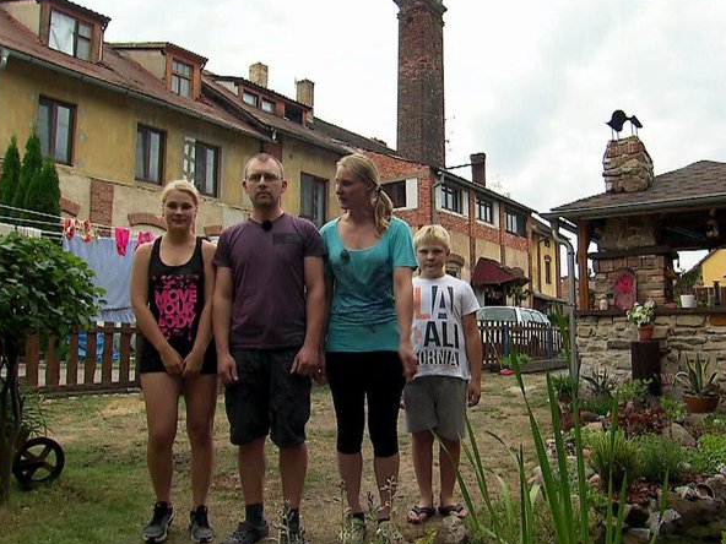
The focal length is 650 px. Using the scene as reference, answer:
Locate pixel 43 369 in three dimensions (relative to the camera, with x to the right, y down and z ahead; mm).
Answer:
(-4801, 1463, 9693)

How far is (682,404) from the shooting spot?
715 cm

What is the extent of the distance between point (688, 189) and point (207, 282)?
8.08m

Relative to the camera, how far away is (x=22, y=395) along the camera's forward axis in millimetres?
3795

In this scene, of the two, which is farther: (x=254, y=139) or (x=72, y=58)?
(x=254, y=139)

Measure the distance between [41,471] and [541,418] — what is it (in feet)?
16.6

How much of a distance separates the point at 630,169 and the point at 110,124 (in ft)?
37.5

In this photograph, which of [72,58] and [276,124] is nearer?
[72,58]

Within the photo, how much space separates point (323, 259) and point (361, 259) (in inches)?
6.8

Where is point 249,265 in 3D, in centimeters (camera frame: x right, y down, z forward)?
(-51, -3, 290)

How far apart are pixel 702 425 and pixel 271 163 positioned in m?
5.06

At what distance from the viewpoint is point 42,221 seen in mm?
12898

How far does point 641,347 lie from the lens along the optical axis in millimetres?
7969

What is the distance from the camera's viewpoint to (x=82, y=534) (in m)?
2.90

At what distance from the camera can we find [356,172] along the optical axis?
2.94 metres

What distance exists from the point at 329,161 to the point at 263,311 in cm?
1899

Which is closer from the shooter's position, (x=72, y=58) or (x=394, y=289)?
(x=394, y=289)

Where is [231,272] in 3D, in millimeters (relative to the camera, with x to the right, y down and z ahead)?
(-602, 3, 2955)

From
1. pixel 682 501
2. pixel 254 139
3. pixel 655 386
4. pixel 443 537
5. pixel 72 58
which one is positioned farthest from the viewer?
pixel 254 139

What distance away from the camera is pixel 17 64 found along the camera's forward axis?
13.4 m

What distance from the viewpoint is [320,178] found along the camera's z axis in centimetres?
2100

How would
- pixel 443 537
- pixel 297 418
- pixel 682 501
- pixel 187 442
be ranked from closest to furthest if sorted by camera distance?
pixel 443 537 < pixel 297 418 < pixel 682 501 < pixel 187 442

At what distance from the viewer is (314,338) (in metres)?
2.80
